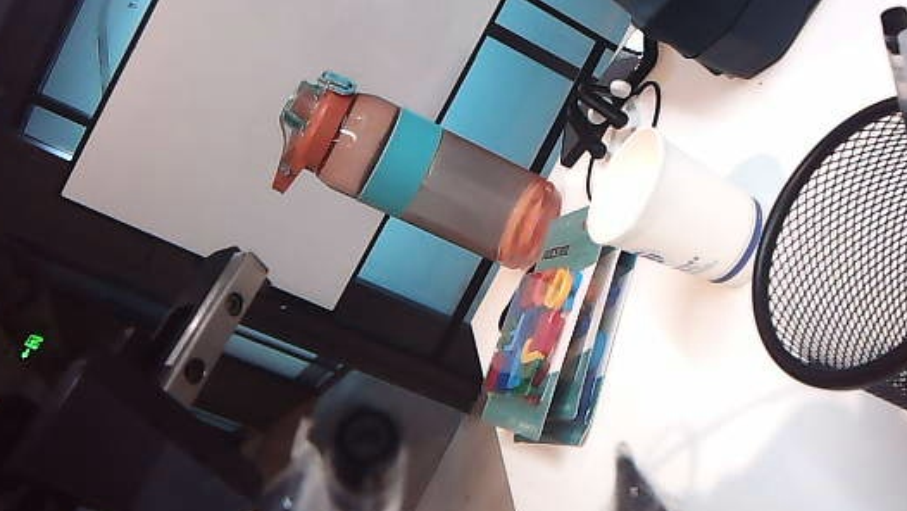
* **remaining stroke from the gripper tips to the cup:** 27 centimeters.
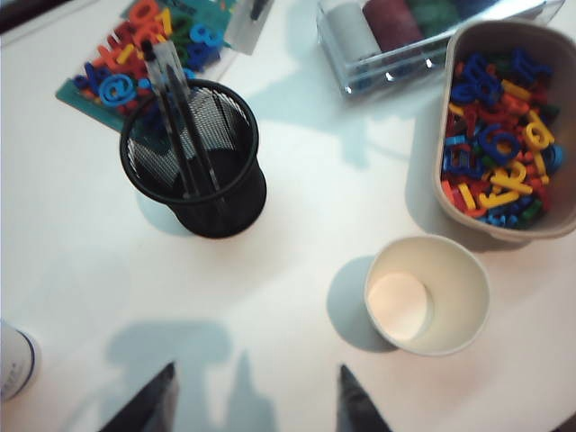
* **remaining stroke from the gripper tips to the pen container seen at (212, 213):** 23 centimeters.
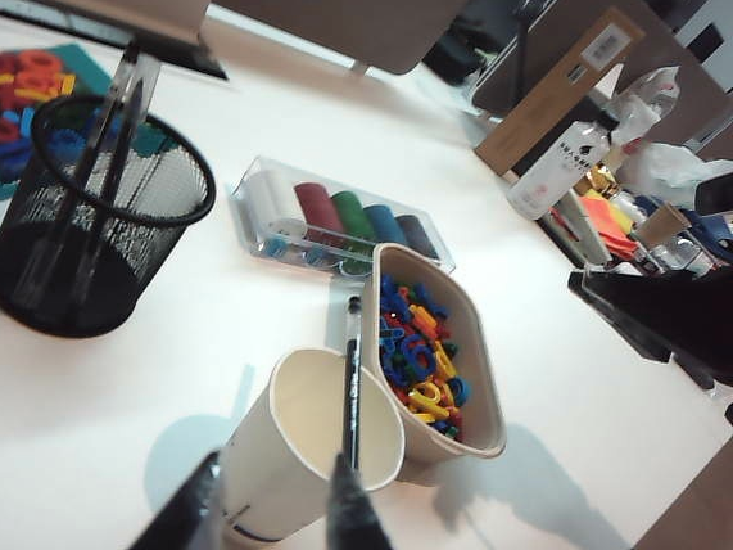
* **remaining stroke from the gripper tips to the pen container seen at (84, 240):** 17 centimeters.
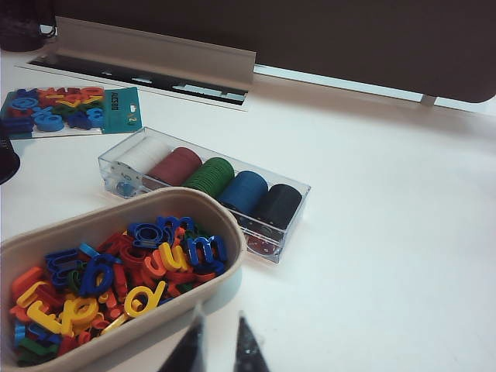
* **remaining stroke from the gripper tips to the beige tray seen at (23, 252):** 13 centimeters.
